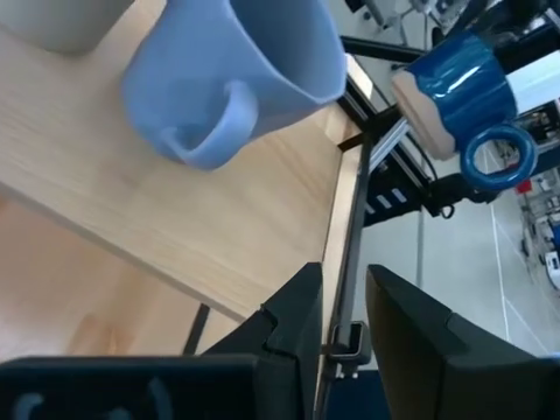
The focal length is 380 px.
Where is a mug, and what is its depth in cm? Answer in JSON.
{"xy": [236, 69], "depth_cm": 15.4}
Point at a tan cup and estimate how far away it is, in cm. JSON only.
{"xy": [65, 25], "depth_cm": 17.4}
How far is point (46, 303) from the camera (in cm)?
28.8
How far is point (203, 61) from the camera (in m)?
0.159
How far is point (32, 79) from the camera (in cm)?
17.5
